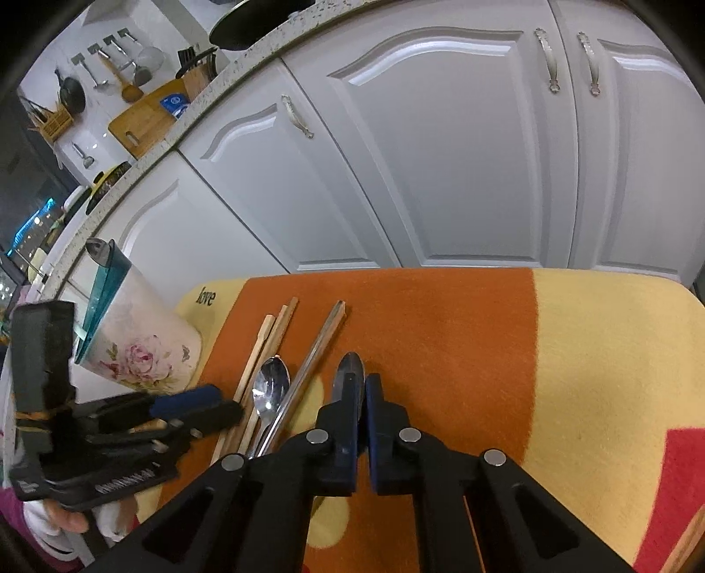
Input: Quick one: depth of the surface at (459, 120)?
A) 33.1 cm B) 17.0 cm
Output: A)
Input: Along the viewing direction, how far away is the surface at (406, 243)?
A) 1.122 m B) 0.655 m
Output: B)
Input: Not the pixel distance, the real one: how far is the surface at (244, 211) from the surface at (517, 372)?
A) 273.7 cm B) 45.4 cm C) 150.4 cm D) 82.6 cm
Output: D)
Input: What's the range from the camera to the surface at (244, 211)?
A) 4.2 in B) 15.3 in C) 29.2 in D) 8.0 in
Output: C)
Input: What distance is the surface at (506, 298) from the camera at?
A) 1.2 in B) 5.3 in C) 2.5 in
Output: B)
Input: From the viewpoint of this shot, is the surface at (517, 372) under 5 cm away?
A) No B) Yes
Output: A)
